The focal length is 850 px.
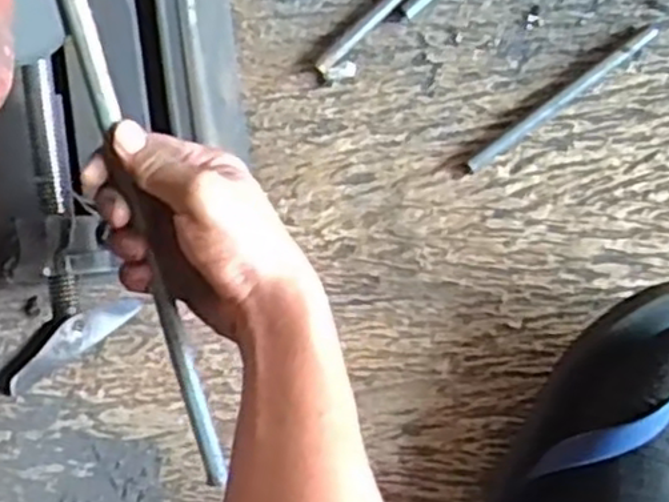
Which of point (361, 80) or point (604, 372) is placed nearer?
point (604, 372)

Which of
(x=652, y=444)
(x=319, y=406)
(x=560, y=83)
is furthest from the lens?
(x=560, y=83)

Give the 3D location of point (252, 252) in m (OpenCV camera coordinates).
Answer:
(-0.038, 0.001, 0.394)

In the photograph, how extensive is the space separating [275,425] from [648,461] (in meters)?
0.251

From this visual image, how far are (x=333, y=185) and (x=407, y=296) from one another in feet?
0.298

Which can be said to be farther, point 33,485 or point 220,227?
point 33,485

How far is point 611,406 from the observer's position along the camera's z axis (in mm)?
501

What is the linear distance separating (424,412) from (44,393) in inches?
10.45

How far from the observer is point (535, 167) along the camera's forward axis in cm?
57.0

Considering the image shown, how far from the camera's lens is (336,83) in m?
0.579

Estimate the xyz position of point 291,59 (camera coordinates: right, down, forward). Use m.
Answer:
(-0.030, -0.132, 0.584)

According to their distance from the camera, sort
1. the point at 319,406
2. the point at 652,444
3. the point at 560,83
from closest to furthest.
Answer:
the point at 319,406 < the point at 652,444 < the point at 560,83

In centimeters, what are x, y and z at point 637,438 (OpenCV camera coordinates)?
(17.6, 10.9, 48.9)

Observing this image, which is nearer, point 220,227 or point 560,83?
point 220,227

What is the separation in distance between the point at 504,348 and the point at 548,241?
0.256ft

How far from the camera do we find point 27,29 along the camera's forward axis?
0.395m

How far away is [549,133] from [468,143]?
5.5 cm

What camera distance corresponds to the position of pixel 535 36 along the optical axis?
22.46 inches

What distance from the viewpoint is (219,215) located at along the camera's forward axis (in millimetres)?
394

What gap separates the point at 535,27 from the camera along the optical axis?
0.570 m

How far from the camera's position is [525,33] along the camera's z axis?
57.1cm

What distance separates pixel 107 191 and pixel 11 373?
11.4cm

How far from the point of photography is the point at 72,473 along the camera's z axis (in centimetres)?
60.0
